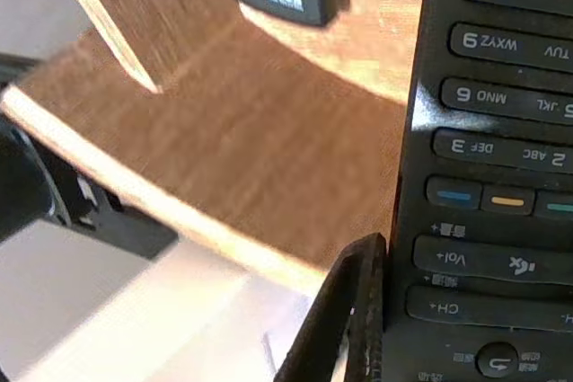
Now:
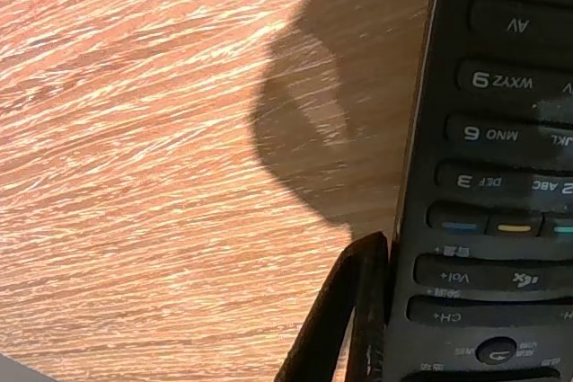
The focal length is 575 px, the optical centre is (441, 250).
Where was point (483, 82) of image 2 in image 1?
moved
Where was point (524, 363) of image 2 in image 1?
moved
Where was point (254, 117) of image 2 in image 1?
out of view
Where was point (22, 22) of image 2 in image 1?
out of view
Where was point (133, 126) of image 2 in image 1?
out of view
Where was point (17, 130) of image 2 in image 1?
out of view
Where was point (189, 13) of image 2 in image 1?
out of view
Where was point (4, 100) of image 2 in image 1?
out of view
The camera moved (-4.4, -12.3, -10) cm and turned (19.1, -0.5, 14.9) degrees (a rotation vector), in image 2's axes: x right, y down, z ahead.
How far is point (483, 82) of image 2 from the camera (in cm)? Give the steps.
Match in image 1: it moved, so can't triangulate
Depth: about 8.0 cm
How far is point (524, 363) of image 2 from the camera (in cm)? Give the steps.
Match in image 1: it moved, so can't triangulate
Depth: about 11.7 cm
